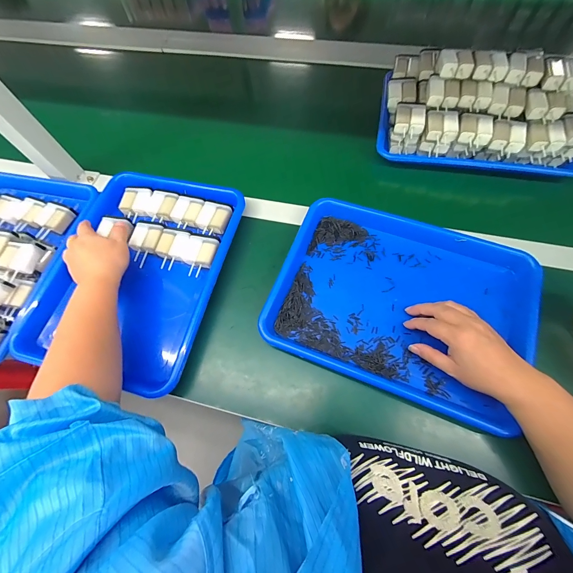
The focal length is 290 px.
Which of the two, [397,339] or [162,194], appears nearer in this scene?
[397,339]

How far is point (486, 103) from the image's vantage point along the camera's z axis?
443 millimetres

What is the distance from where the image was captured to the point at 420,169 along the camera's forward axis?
51.6 cm

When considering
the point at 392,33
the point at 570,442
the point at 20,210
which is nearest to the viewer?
the point at 570,442

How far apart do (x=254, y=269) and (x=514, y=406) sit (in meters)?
0.36

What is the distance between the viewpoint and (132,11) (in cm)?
112.6

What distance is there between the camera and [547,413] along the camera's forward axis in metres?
0.28

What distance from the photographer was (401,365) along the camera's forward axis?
374 millimetres

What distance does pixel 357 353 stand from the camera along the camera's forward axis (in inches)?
15.07

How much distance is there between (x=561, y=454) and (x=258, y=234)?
445 mm

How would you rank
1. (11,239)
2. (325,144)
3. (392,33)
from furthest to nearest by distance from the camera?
(392,33) → (325,144) → (11,239)

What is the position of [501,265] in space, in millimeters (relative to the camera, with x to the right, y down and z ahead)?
(304, -30, 407)

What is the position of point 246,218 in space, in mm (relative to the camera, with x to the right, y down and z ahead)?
(-67, -115, 481)

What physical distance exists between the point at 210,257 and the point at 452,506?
392mm

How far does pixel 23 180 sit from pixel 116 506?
61.9 cm

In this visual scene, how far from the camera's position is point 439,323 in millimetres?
338

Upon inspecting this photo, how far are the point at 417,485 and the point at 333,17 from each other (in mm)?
1767

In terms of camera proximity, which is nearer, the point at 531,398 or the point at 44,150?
the point at 531,398

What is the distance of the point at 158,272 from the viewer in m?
0.45

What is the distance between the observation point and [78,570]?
6.22 inches

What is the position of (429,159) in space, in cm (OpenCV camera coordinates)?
(24.2, -21.4, 48.6)

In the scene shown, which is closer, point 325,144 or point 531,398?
point 531,398

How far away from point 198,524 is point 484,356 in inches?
11.87
